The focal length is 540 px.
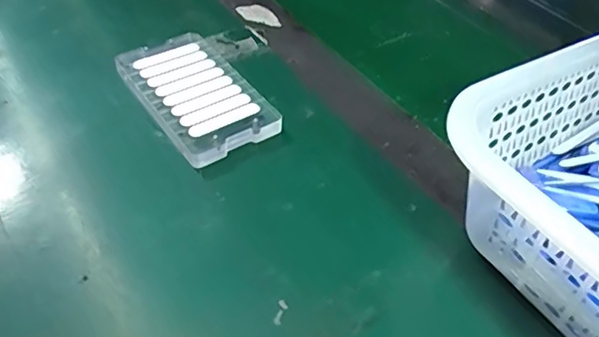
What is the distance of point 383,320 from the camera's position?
27.9 centimetres

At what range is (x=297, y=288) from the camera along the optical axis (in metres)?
0.289

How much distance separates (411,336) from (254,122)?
0.168 m

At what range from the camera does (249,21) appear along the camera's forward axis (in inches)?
18.97

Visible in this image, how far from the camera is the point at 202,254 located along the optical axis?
30.2 cm

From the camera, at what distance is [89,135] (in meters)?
0.360

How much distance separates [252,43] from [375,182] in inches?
6.94

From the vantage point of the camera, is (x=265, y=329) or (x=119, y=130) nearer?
(x=265, y=329)

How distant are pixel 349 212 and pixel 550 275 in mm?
116

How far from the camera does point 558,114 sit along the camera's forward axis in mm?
332

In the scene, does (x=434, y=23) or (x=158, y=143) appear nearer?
(x=158, y=143)

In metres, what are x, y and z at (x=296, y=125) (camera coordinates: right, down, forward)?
(-0.002, -0.030, 0.378)

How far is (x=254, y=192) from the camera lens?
0.334m

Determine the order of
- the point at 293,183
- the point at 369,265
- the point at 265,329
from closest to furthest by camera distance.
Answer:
1. the point at 265,329
2. the point at 369,265
3. the point at 293,183

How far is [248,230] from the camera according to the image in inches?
12.30

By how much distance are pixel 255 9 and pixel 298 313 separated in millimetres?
301

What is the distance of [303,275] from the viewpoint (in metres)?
0.295

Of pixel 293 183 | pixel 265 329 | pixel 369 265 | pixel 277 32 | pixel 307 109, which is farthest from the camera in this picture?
pixel 277 32

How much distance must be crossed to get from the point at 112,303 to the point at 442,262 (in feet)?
0.585

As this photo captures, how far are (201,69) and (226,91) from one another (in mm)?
34

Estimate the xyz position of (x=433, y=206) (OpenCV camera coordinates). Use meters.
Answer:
(0.082, 0.023, 0.332)

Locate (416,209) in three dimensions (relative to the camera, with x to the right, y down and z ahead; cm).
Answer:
(7.1, 2.5, 33.1)

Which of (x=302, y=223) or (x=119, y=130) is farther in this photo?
(x=119, y=130)
